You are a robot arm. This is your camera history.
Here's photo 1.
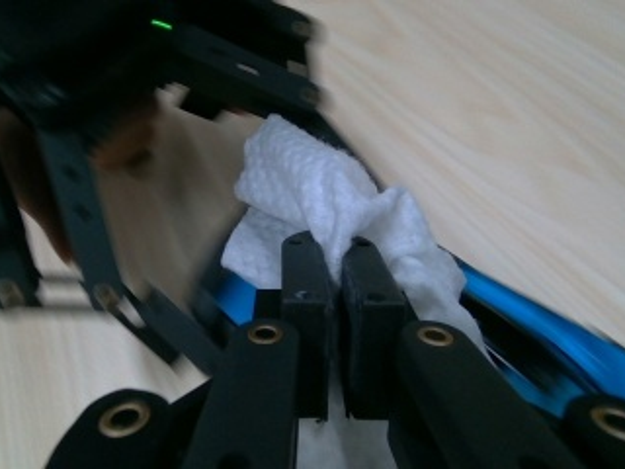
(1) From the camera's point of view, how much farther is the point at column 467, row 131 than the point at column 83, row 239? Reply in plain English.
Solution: The front-to-back separation from the point at column 83, row 239 back to the point at column 467, row 131 is 8.4 cm.
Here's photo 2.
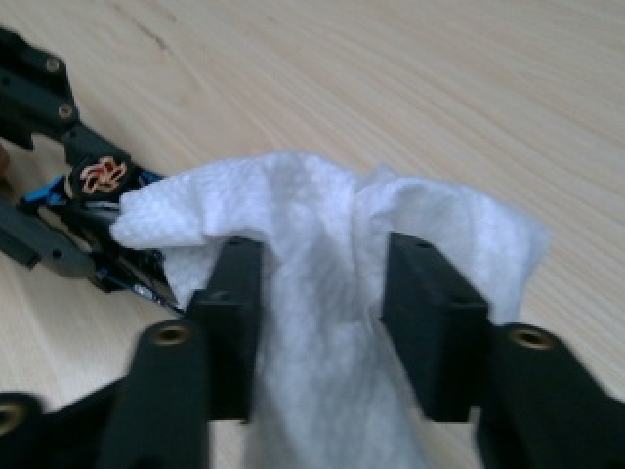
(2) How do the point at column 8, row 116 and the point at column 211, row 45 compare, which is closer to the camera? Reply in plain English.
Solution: Looking at the point at column 8, row 116 and the point at column 211, row 45, what sits nearer the lens is the point at column 8, row 116.
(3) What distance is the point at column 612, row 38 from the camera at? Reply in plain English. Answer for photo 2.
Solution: In camera coordinates, the point at column 612, row 38 has a depth of 30.2 cm.
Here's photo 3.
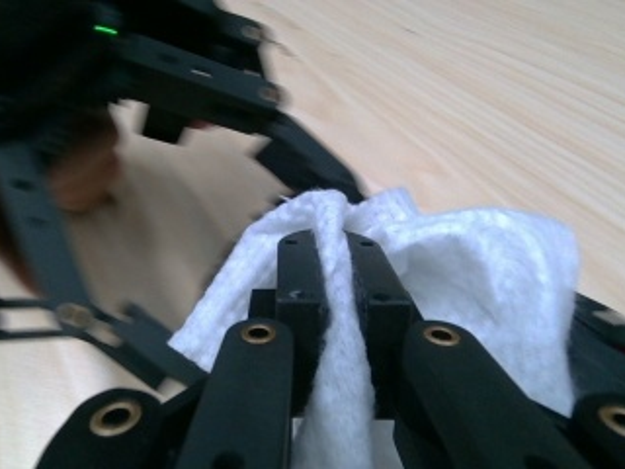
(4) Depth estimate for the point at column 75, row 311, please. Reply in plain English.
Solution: Along the camera's viewing axis, the point at column 75, row 311 is 9.4 cm out.
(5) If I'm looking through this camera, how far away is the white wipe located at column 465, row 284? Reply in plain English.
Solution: The z-distance from the camera to the white wipe located at column 465, row 284 is 10.2 cm.
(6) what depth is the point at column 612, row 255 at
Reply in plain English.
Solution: The point at column 612, row 255 has a depth from the camera of 17.3 cm.
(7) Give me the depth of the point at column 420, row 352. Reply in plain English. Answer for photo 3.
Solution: The distance from the camera to the point at column 420, row 352 comes out to 6.6 cm.
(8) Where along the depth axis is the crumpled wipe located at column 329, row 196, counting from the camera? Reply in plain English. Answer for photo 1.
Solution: The crumpled wipe located at column 329, row 196 sits 9.8 cm from the camera.
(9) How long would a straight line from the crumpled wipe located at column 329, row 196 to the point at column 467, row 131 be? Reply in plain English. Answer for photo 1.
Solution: Measured point to point, the crumpled wipe located at column 329, row 196 and the point at column 467, row 131 are 11.2 cm apart.
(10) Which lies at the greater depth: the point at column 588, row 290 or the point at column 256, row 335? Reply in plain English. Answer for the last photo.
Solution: Of the point at column 588, row 290 and the point at column 256, row 335, the one with the larger depth is the point at column 588, row 290.
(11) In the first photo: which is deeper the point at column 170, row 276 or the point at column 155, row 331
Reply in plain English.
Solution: Ranking the point at column 170, row 276 and the point at column 155, row 331 by depth, the farther comes out as the point at column 170, row 276.
